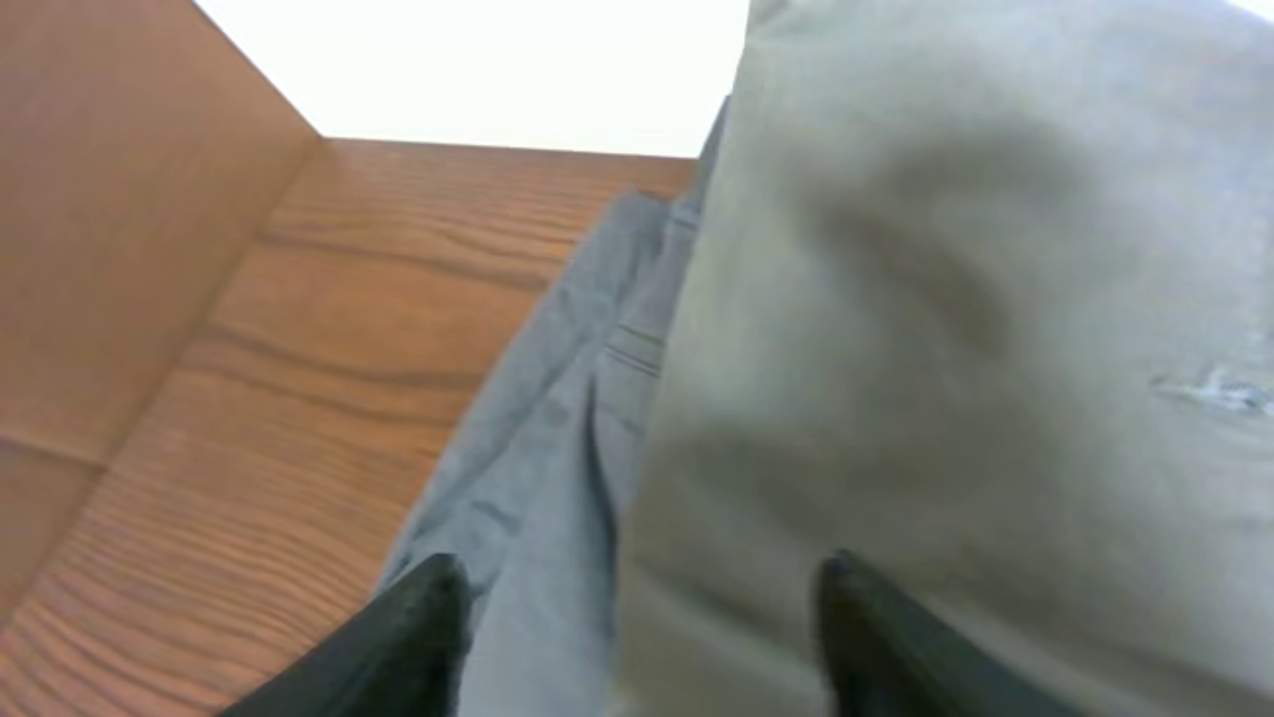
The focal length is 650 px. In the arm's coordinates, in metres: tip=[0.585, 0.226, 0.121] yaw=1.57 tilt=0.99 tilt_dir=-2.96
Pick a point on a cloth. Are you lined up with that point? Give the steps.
Cloth: at (908, 371)
Spot straight below the gripper: (716, 642)
Offset right in the image ~ 0.056 m
Offset up in the image ~ 0.066 m
Image right, in the arm's axes = (cos(yaw), sin(yaw)) = (cos(1.57), sin(1.57)) = (0.001, 1.000)
Image up, in the arm's axes = (-sin(yaw), cos(yaw)) = (-1.000, 0.001)
Move = offset right * image right + offset up * image up = 0.056 * (0.001, 1.000) + 0.066 * (-1.000, 0.001) = (-0.066, 0.056) m
Goal = tip + move = (0.585, 0.226) + (-0.066, 0.056) = (0.519, 0.282) m
Distance to move = sqrt((-0.066)**2 + 0.056**2) = 0.087 m
Lined up (within 0.02 m)? 0.087 >= 0.02, so no
